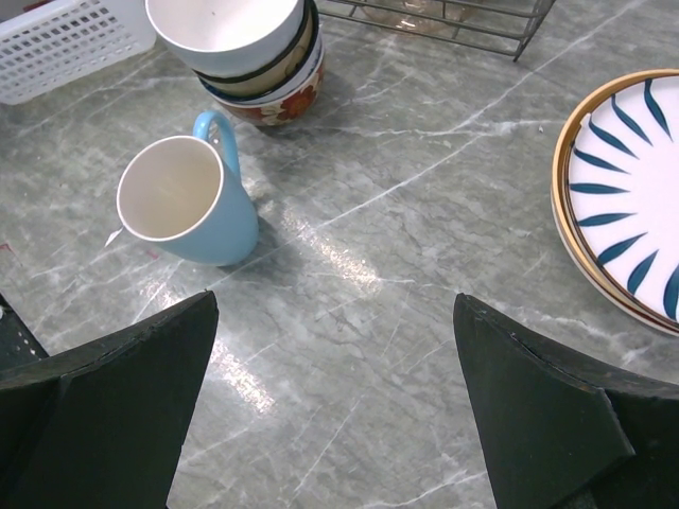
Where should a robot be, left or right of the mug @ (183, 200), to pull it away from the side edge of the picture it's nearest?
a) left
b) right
b

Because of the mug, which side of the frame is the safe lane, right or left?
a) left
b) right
b

